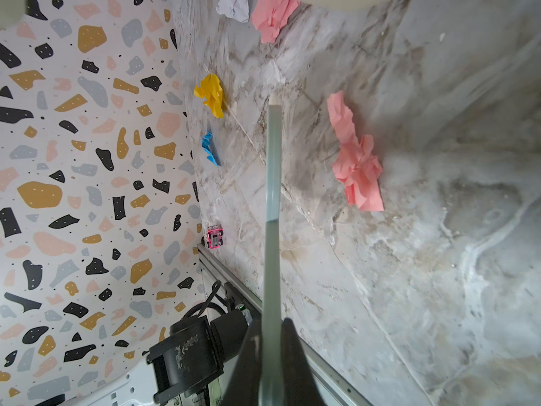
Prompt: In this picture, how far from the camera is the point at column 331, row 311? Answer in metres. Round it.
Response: Roughly 0.23 m

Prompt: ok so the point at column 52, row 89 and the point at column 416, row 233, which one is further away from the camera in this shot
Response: The point at column 52, row 89

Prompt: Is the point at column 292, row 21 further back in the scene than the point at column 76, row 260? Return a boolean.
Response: False

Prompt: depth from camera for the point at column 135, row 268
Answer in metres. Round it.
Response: Roughly 0.59 m

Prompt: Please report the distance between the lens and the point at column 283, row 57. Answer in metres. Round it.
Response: Roughly 0.23 m

